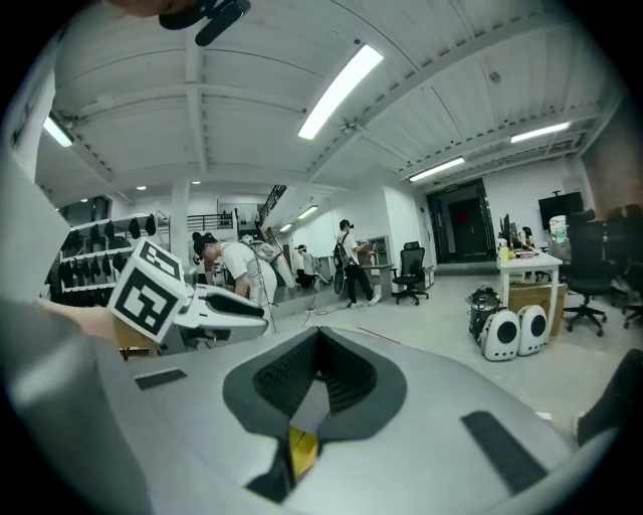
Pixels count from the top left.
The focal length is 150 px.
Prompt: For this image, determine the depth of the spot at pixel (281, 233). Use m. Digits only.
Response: 5.42

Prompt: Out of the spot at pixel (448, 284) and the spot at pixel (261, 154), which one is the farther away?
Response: spot at pixel (448, 284)

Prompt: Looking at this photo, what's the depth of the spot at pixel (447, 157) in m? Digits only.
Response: 2.15

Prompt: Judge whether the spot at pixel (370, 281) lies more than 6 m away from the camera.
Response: No

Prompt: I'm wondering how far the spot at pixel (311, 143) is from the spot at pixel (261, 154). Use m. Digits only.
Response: 0.86

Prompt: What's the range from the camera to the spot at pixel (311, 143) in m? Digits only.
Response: 2.11

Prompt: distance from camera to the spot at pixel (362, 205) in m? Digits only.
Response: 3.39

